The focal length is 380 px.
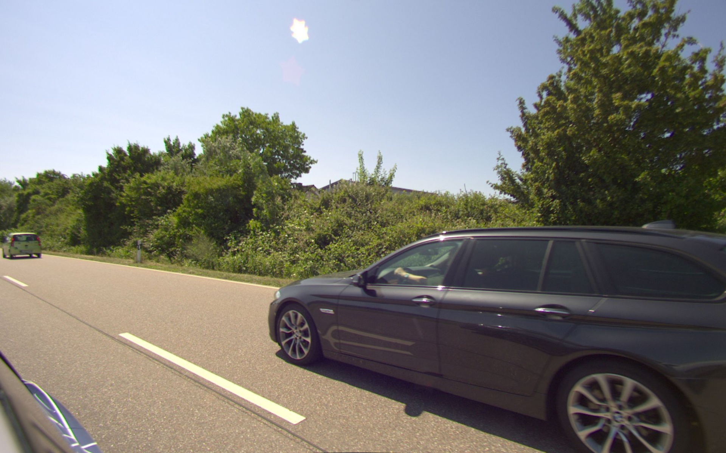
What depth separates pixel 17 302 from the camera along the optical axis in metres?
8.31

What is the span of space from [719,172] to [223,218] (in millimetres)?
17618

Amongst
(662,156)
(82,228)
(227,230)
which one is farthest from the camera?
(82,228)

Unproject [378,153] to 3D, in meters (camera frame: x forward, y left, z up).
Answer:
(22.96, -1.30, 4.25)

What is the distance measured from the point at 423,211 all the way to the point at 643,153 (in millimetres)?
7216

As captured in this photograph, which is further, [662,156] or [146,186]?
[146,186]

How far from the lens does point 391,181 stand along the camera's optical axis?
22.5m

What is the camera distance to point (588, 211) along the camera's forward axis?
27.9 ft

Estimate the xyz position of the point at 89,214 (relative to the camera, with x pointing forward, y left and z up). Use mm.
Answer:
(30391, 21618, 797)

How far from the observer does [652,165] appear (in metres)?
8.13

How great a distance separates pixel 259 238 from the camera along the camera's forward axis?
16567 mm

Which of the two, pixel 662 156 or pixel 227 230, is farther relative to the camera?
pixel 227 230

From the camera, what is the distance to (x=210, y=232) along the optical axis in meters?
18.7

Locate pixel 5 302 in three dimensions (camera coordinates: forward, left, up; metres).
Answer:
(8.33, 7.76, -1.66)

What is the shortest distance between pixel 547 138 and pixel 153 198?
22571 mm

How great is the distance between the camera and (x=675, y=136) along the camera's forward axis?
7964mm

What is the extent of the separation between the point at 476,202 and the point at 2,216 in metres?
73.0

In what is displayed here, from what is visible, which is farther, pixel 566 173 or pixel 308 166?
pixel 308 166

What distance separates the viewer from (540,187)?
10.6m

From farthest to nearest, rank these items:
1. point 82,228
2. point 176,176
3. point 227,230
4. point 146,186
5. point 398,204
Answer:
1. point 82,228
2. point 176,176
3. point 146,186
4. point 227,230
5. point 398,204

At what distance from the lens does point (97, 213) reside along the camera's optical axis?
29.6 meters

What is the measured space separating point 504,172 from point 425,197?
20.5ft

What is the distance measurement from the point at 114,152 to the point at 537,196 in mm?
30794
